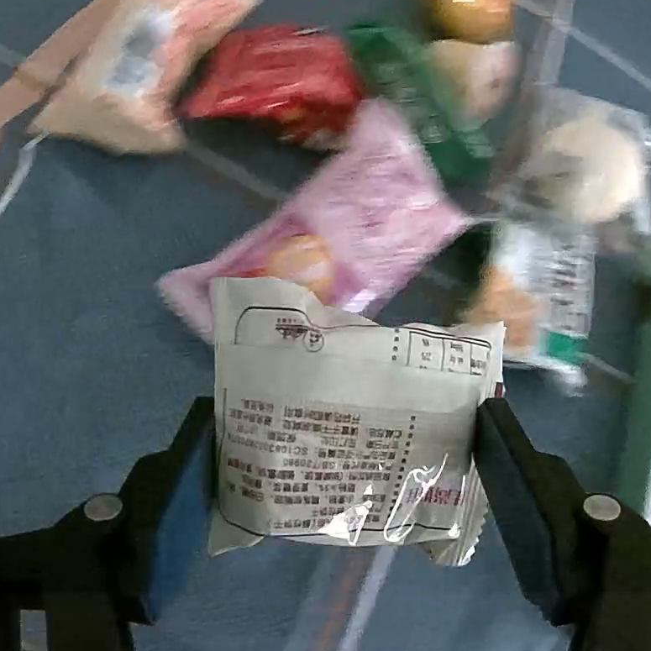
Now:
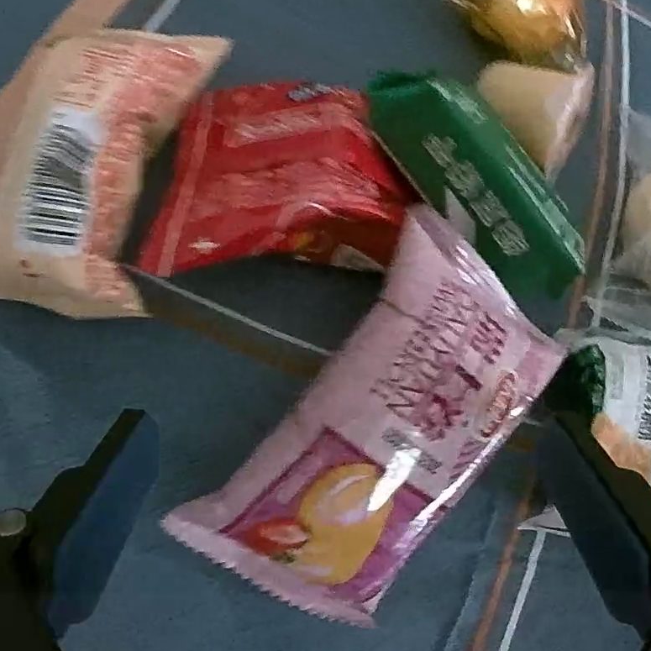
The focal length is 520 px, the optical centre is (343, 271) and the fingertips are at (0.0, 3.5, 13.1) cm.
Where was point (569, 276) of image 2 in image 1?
[478, 165]
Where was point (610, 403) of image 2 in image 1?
[504, 258]
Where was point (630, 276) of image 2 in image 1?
[528, 183]
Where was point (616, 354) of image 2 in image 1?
[513, 229]
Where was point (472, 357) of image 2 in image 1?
[400, 193]
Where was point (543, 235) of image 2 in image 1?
[456, 130]
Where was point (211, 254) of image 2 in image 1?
[232, 108]
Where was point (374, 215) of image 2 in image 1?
[343, 101]
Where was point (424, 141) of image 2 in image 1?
[382, 64]
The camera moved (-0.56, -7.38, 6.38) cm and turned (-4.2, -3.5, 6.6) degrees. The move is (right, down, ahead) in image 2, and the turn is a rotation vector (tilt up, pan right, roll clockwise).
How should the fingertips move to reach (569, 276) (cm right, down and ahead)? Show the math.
Match in image 1: (478, 165)
Lens distortion: significant, but it mostly cancels in the depth
Corrected for the turn = (478, 165) rotated by (4.2, 3.5, -6.6) degrees = (499, 105)
Parallax in y = 105 - 276 = -171 px
Pixels from centre = 105 - 271 = -166 px
Depth = (focal length · move down - pixels from centre · move ahead) / parallax = (520 · (-7.38) - (-166) · 6.38) / (-171) = (-3837.6 - (-1059.08)) / (-171) = -2778.52 / (-171) = 16.2 cm
Right of the camera ≈ 7.6 cm
Down from the camera ≈ 0.2 cm
From the fingertips = (right, down, depth) - fingertips = (7.6, 0.2, 16.2) - (0.0, 3.5, 13.1) = (7.6, -3.3, 3.1) cm
Between the fingers? no
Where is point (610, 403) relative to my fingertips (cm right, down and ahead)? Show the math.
Match in image 1: (504, 258)
Lens distortion: too large to triangulate
Estimated depth ≈ 14.8 cm
Right of the camera ≈ 8.6 cm
Down from the camera ≈ 4.3 cm
From the fingertips = (right, down, depth) - fingertips = (8.6, 4.3, 14.8) - (0.0, 3.5, 13.1) = (8.6, 0.8, 1.7) cm
Between the fingers? no
